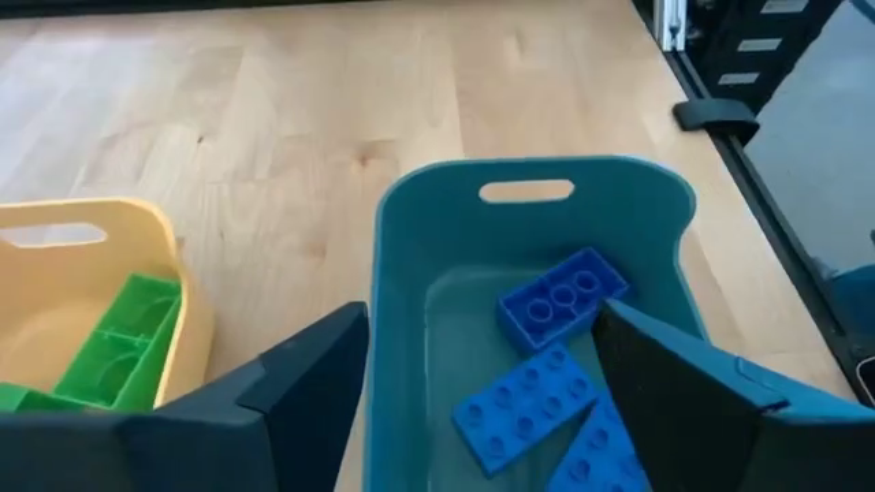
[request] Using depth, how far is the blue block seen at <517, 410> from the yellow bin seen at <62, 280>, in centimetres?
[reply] 24.6
